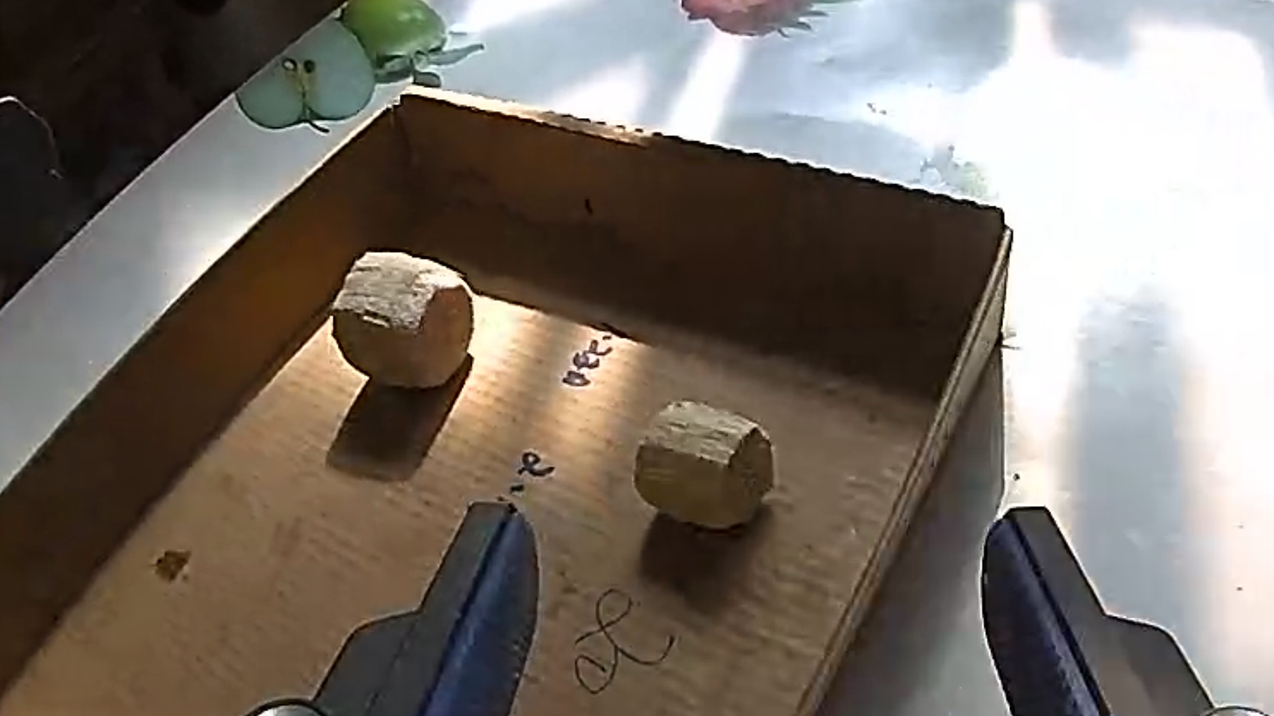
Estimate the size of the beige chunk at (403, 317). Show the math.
True size ≈ 3.4 cm
Opposite edges: (387, 383), (418, 258)
Size in pixels = √((418 - 387)² + (383 - 258)²) = 129 px
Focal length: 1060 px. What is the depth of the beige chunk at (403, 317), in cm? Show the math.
Distance = focal length · true size / size in pixels = 1060 · 3.4 / 129 = 27.9 cm
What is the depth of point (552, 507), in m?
0.243
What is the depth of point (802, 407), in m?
0.254
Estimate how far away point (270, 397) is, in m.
0.285
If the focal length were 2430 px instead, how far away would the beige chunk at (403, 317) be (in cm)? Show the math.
Distance = focal length · true size / size in pixels = 2430 · 3.4 / 129 = 64.0 cm
